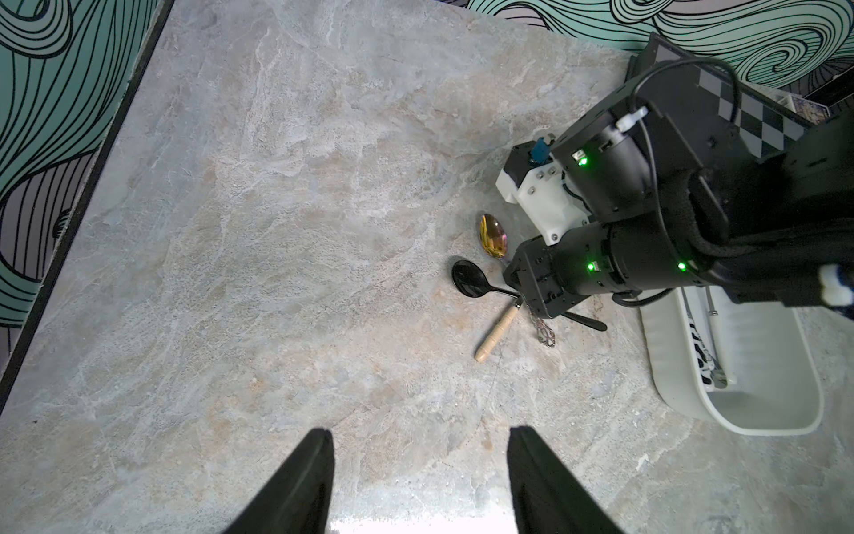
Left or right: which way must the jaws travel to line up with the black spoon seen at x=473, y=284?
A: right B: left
A
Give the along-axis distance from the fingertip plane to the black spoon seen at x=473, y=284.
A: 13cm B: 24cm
B
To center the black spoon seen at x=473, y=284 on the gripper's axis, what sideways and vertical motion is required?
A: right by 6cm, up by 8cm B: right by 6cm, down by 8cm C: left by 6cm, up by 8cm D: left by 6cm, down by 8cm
B
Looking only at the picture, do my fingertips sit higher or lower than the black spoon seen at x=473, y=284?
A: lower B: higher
A
